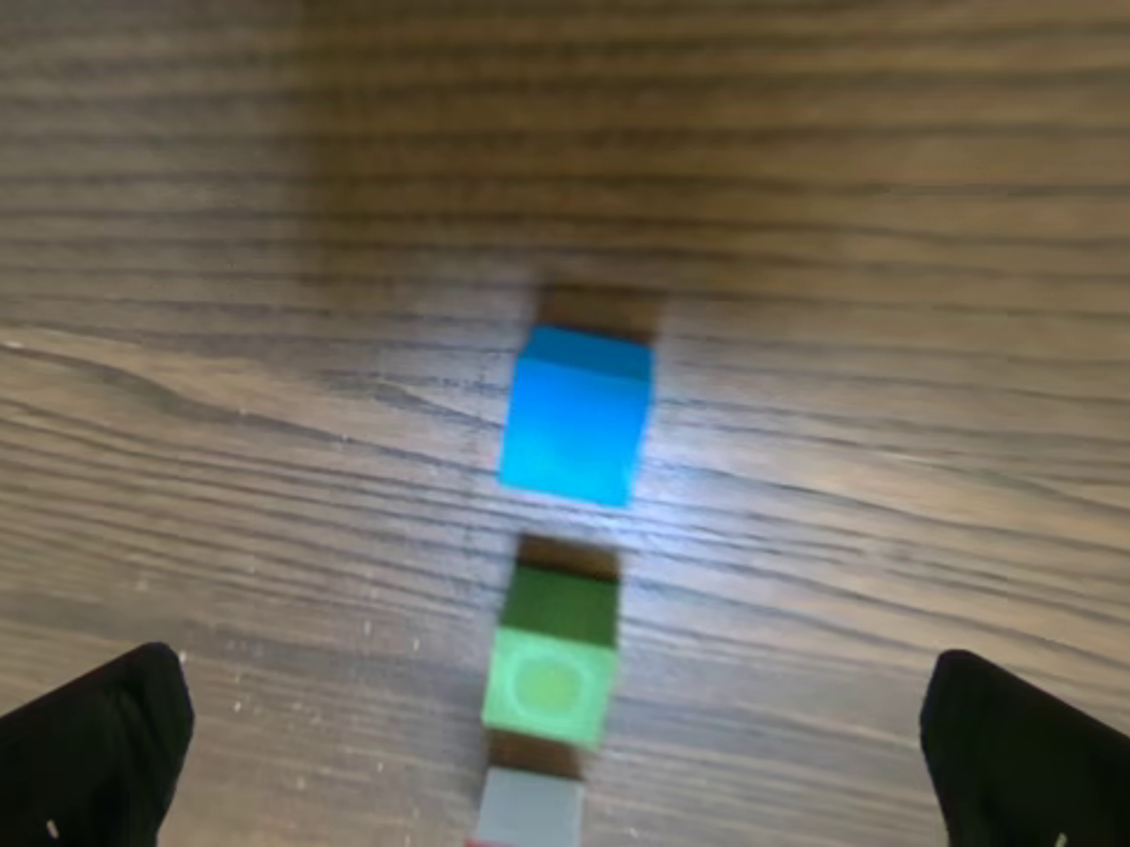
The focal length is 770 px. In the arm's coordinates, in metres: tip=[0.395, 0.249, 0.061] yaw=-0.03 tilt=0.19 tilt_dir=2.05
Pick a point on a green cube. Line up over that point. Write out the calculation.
Green cube: pixel (552, 671)
Spot straight below the gripper: (582, 504)
Gap right in the picture ≈ -0.006 m
Gap up in the picture ≈ -0.039 m
Picture right, in the arm's axes = (cos(yaw), sin(yaw)) = (cos(-0.03), sin(-0.03)) = (1.000, -0.030)
Picture up, in the arm's axes = (-sin(yaw), cos(yaw)) = (0.030, 1.000)
Move = gap right × picture right + gap up × picture up = -0.006 × (1.000, -0.030) + (-0.039) × (0.030, 1.000) = (-0.007, -0.039) m
Target = tip + move = (0.395, 0.249) + (-0.007, -0.039) = (0.388, 0.210) m
Length of the move = √((-0.007)² + (-0.039)²) = 0.040 m
Lined up before the move (within 0.02 m)? 0.040 ≥ 0.02, so no
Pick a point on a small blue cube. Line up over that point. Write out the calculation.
Small blue cube: pixel (580, 398)
Spot straight below the gripper: (582, 504)
Gap right in the picture ≈ -0.002 m
Gap up in the picture ≈ 0.020 m
Picture right, in the arm's axes = (cos(yaw), sin(yaw)) = (cos(-0.03), sin(-0.03)) = (1.000, -0.030)
Picture up, in the arm's axes = (-sin(yaw), cos(yaw)) = (0.030, 1.000)
Move = gap right × picture right + gap up × picture up = -0.002 × (1.000, -0.030) + 0.020 × (0.030, 1.000) = (-0.001, 0.020) m
Target = tip + move = (0.395, 0.249) + (-0.001, 0.020) = (0.394, 0.269) m
Length of the move = √((-0.001)² + 0.020²) = 0.02002 m
Lined up before the move (within 0.02 m)? 0.02002 ≥ 0.02, so no
